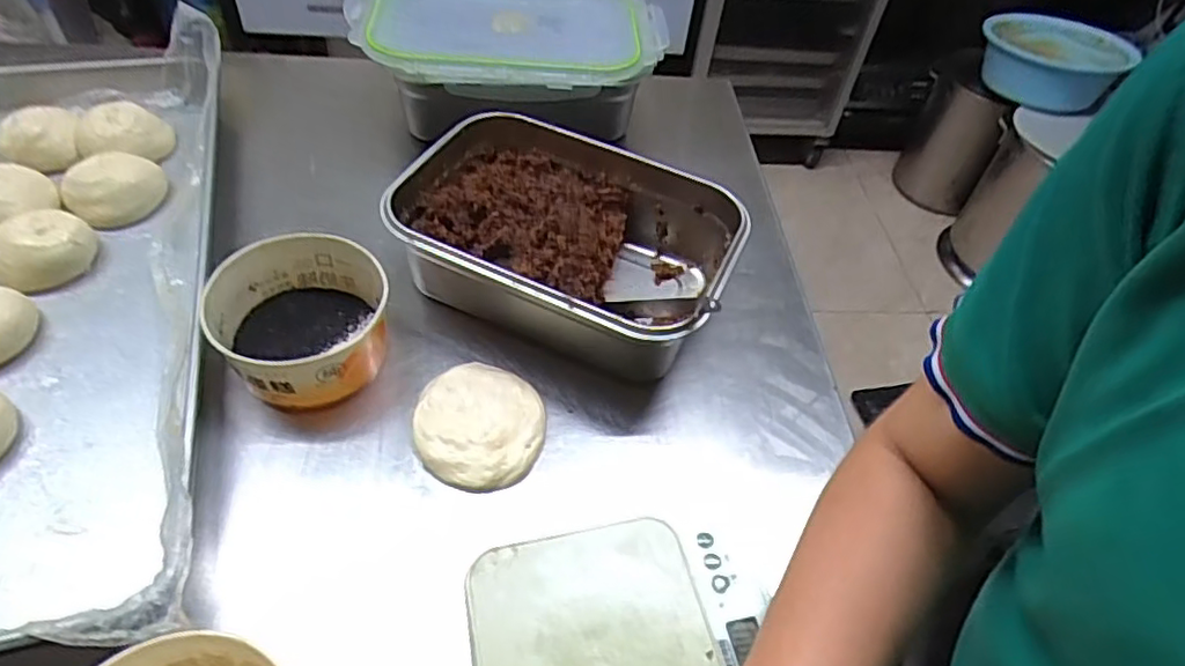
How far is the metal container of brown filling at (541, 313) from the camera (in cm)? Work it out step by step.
Endpoints: (397, 178), (721, 308)
Real span ≈ 30.3 cm
Span in pixels = sqrt((721 - 397)^2 + (308 - 178)^2) = 349 px
Focal length ≈ 700 px
Depth = focal length * real span / span in pixels = 700 * 30.3 / 349 = 60.8 cm
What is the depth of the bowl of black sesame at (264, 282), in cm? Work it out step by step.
Endpoints: (198, 318), (386, 318)
Real span ≈ 15.0 cm
Span in pixels = 386 - 198 = 188 px
Depth = focal length * real span / span in pixels = 700 * 15.0 / 188 = 55.9 cm
